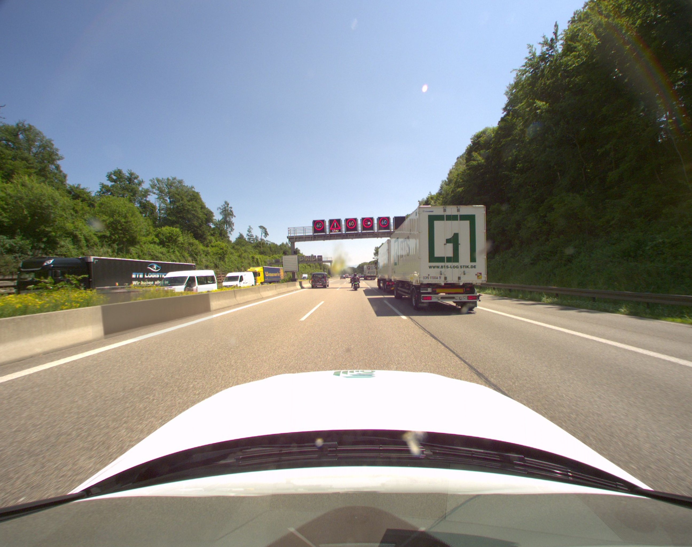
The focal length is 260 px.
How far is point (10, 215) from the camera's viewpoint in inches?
883

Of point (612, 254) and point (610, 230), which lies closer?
point (612, 254)

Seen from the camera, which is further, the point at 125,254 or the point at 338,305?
the point at 125,254

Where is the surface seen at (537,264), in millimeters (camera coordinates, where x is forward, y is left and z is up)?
(20808, -14972, 580)

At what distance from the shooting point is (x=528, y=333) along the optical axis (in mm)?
6357

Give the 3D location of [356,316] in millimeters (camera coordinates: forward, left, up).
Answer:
(9412, -192, -1600)

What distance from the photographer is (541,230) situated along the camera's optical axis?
2453 cm

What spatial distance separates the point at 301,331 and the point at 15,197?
33242 millimetres

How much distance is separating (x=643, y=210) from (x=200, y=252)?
59.8 m

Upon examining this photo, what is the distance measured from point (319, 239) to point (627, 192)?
86.1ft

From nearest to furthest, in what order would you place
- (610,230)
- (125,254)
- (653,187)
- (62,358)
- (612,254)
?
1. (62,358)
2. (612,254)
3. (653,187)
4. (610,230)
5. (125,254)

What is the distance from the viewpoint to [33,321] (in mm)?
5250

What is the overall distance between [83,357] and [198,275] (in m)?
14.7

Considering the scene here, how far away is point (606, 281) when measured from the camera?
1308 cm

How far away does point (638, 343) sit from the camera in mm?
5404

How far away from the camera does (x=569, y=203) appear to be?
20.3 m

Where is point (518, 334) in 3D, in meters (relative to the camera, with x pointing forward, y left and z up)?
(6.35, -4.12, -1.51)

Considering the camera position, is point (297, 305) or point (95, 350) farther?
point (297, 305)

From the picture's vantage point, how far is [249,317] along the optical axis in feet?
31.9

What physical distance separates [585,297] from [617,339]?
851 centimetres

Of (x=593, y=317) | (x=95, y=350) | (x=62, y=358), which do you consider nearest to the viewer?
(x=62, y=358)

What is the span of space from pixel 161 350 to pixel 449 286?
29.1 feet

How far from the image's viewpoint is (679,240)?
1182 cm
